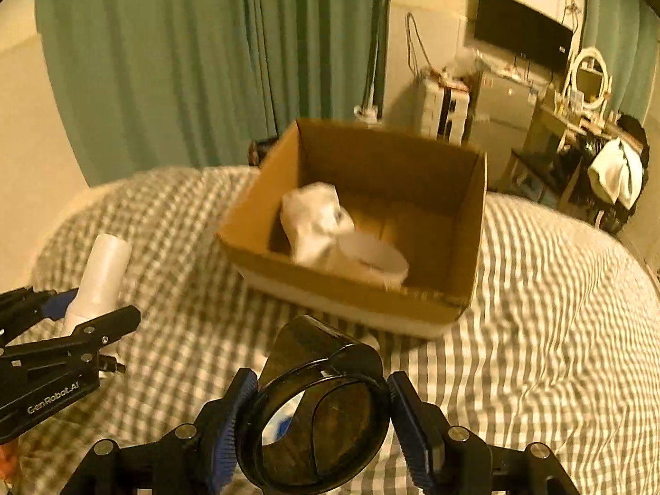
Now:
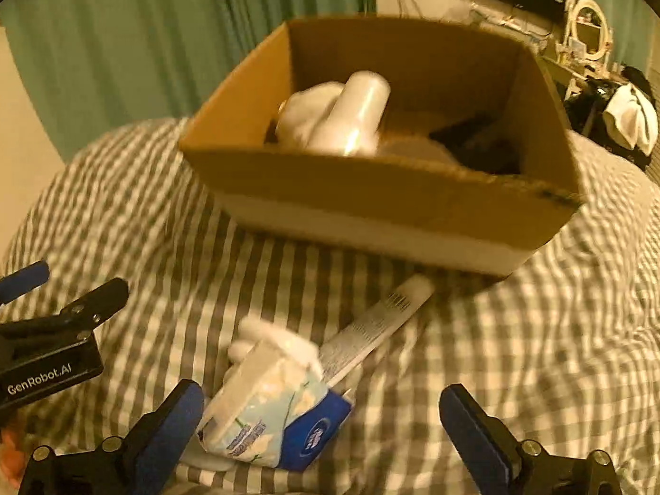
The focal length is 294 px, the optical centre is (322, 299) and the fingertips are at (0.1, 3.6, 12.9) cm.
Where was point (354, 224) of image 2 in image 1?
[329, 301]
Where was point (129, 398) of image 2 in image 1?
[166, 402]
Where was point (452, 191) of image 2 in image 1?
[383, 296]
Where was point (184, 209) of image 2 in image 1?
[208, 265]
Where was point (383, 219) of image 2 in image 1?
[346, 301]
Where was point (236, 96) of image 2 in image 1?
[257, 198]
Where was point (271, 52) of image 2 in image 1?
[284, 155]
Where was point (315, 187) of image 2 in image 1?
[305, 279]
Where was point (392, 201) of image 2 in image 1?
[350, 293]
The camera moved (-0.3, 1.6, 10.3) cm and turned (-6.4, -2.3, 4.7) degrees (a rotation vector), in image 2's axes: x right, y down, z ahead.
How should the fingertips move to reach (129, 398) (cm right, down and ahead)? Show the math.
In image 1: (166, 402)
Lens distortion: too large to triangulate
Estimated depth: about 17.6 cm
Right of the camera: about -14.5 cm
Down from the camera: about 7.4 cm
From the fingertips = (right, down, depth) - fingertips = (-14.5, 7.4, 17.6) - (0.1, 3.6, 12.9) = (-14.6, 3.8, 4.7) cm
Between the fingers? no
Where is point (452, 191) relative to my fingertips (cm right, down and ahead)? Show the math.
In image 1: (383, 296)
Lens distortion: too large to triangulate
Estimated depth: about 11.2 cm
Right of the camera: about 5.6 cm
Down from the camera: about -4.7 cm
From the fingertips = (right, down, depth) - fingertips = (5.6, -4.7, 11.2) - (0.1, 3.6, 12.9) = (5.5, -8.3, -1.7) cm
Between the fingers? no
